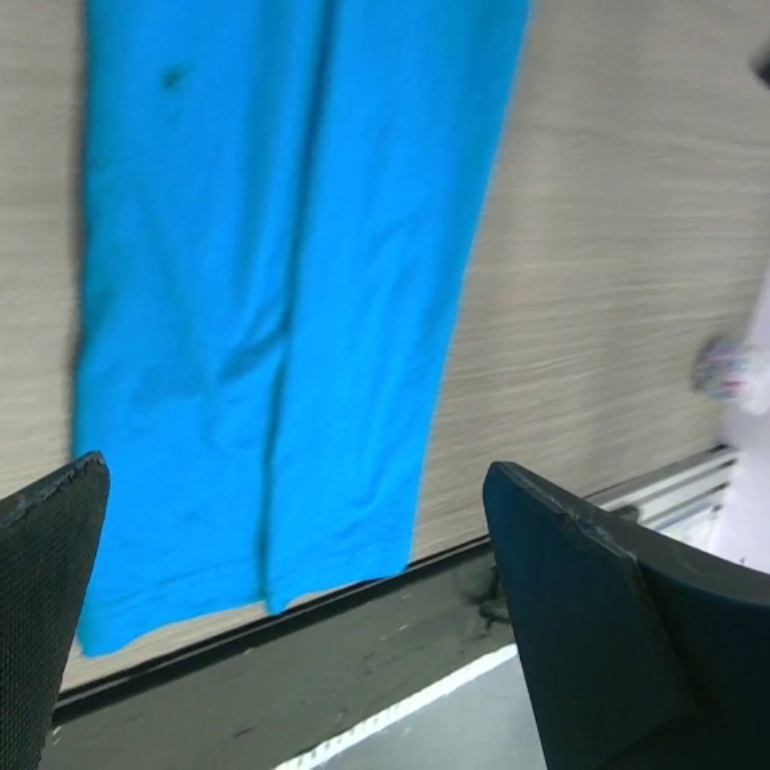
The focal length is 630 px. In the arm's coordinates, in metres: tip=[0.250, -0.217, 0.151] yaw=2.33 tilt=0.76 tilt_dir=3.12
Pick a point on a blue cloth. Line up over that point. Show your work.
Blue cloth: pixel (287, 161)
Spot straight below the gripper: (113, 332)
Offset right in the picture ~ 0.082 m
Offset up in the picture ~ 0.064 m
Picture right, in the arm's axes = (cos(yaw), sin(yaw)) = (cos(2.33), sin(2.33)) = (-0.688, 0.725)
Picture up, in the arm's axes = (-sin(yaw), cos(yaw)) = (-0.725, -0.688)
Move = offset right * picture right + offset up * picture up = 0.082 * (-0.688, 0.725) + 0.064 * (-0.725, -0.688) = (-0.103, 0.015) m
Target = tip + move = (0.250, -0.217) + (-0.103, 0.015) = (0.147, -0.202) m
Length of the move = sqrt((-0.103)**2 + 0.015**2) = 0.104 m
Lined up already (within 0.02 m)? 0.104 >= 0.02, so no
